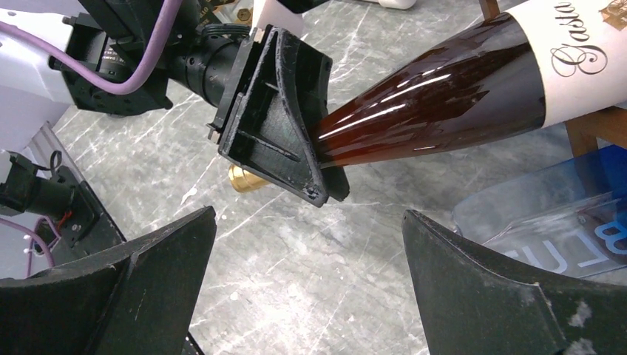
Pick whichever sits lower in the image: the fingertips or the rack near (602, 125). The fingertips.
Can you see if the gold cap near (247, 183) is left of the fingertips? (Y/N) Y
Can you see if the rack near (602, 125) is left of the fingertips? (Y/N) N
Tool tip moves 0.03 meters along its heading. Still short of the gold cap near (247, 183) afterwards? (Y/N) Y
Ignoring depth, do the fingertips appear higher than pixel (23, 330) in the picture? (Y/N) Y.
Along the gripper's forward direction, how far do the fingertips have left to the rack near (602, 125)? 0.069 meters.
